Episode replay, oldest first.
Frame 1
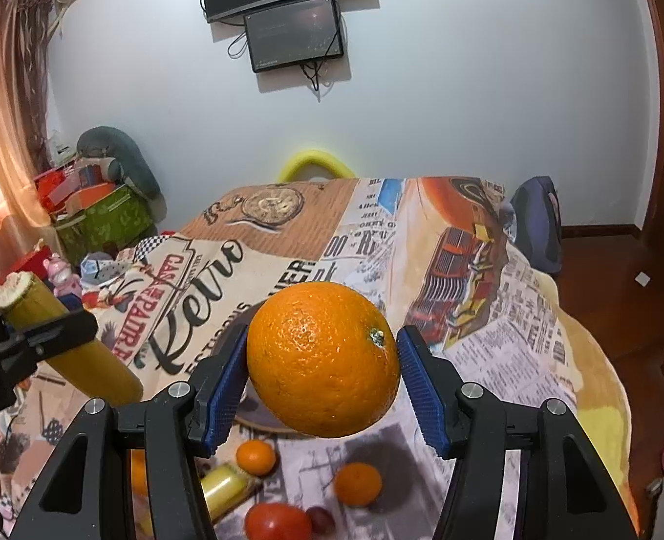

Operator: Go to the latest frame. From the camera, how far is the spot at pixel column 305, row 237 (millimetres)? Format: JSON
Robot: {"answer_mm": 541}
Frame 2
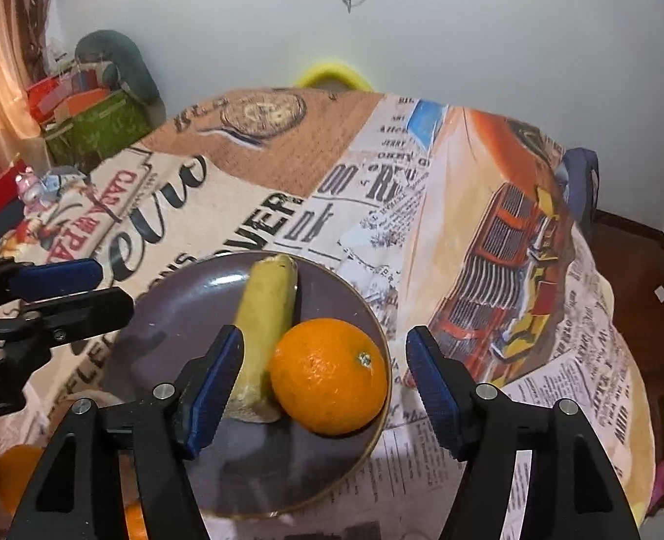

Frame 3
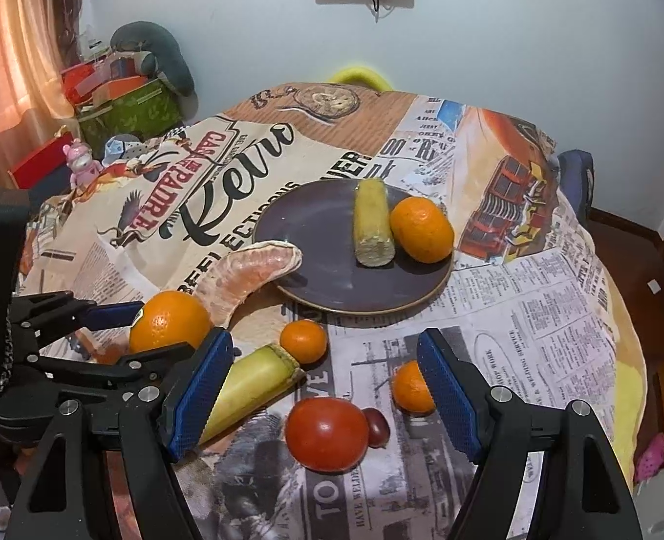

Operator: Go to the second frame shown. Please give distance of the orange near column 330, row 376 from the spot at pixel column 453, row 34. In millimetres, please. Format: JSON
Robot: {"answer_mm": 1184}
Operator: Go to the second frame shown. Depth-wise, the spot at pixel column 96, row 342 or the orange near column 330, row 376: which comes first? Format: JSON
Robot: {"answer": "orange near column 330, row 376"}
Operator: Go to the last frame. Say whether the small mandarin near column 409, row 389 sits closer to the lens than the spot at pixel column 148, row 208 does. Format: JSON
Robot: {"answer": true}
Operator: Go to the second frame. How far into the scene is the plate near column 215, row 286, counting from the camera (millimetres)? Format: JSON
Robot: {"answer_mm": 225}
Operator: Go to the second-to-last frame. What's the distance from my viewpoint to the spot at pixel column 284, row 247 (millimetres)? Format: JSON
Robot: {"answer_mm": 272}
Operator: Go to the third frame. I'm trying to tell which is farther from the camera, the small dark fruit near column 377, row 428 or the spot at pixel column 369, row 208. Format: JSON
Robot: {"answer": "spot at pixel column 369, row 208"}
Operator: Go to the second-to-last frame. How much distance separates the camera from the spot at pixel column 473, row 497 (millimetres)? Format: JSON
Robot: {"answer_mm": 43}
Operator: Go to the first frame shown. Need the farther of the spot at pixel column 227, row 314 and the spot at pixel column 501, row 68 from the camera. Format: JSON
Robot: {"answer": "spot at pixel column 501, row 68"}
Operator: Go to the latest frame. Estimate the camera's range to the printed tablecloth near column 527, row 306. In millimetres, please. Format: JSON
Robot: {"answer_mm": 242}
